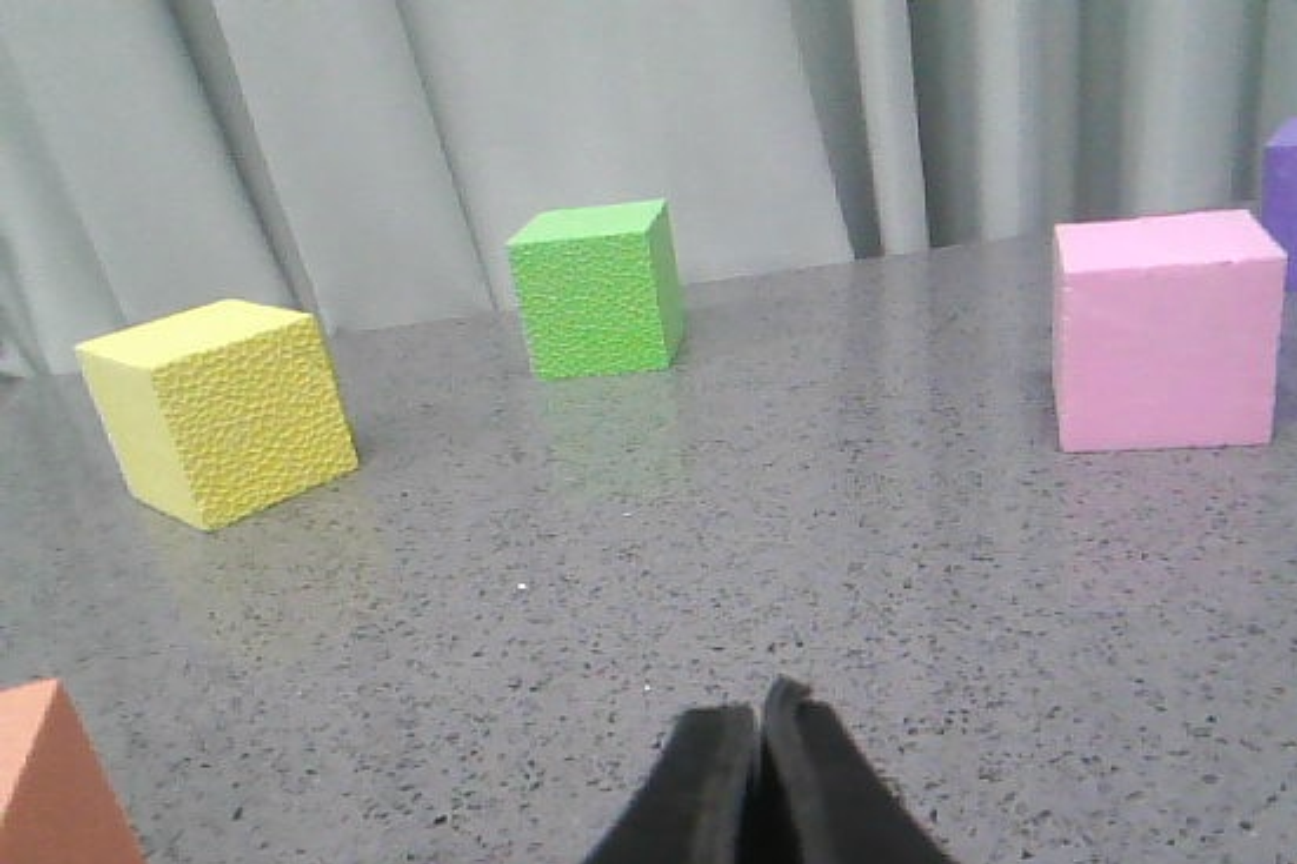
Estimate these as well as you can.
<question>would the yellow cube be more than 200 mm across</question>
<answer>no</answer>
